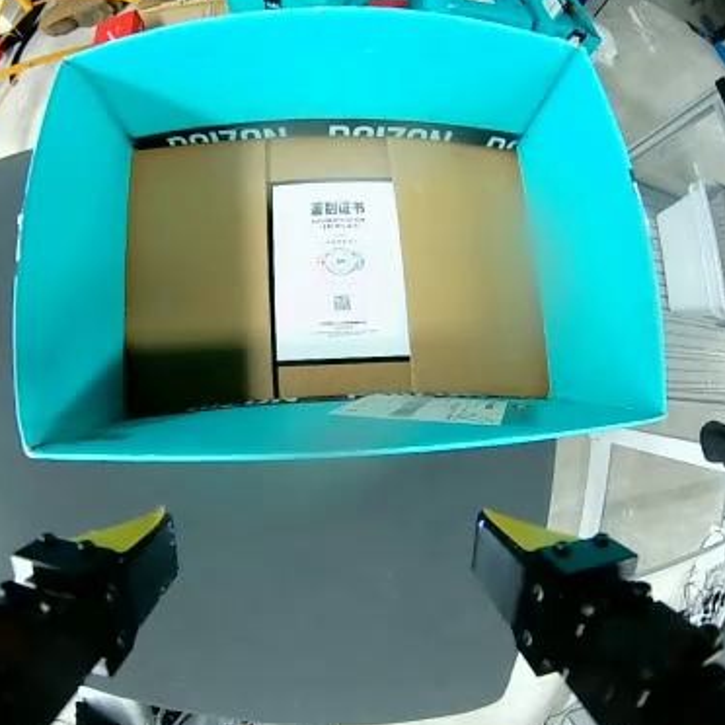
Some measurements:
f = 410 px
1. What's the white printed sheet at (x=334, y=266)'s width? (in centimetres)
Approximately 11 centimetres.
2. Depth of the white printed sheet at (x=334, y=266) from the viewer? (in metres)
Around 0.35 metres.
